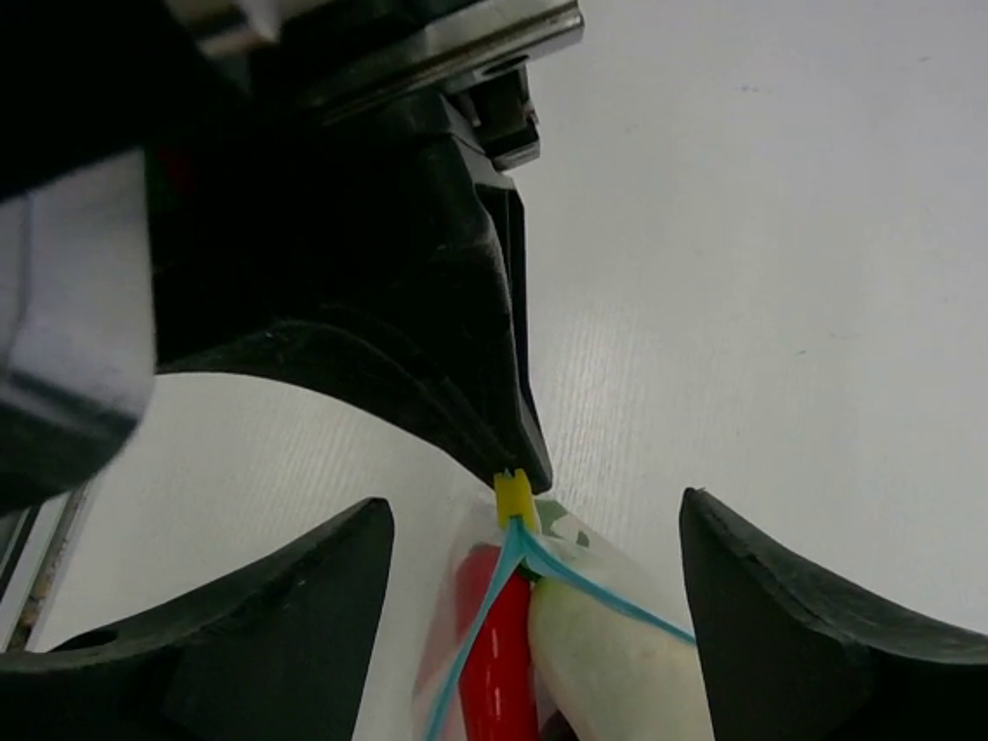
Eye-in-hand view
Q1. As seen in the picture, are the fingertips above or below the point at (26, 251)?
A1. below

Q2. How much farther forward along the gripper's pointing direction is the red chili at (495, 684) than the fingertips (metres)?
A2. 0.007 metres

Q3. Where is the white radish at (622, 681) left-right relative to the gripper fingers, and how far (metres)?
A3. right: 0.026 metres

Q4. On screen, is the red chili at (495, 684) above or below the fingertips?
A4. below

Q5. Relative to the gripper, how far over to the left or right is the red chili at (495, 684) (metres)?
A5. left: 0.018 metres

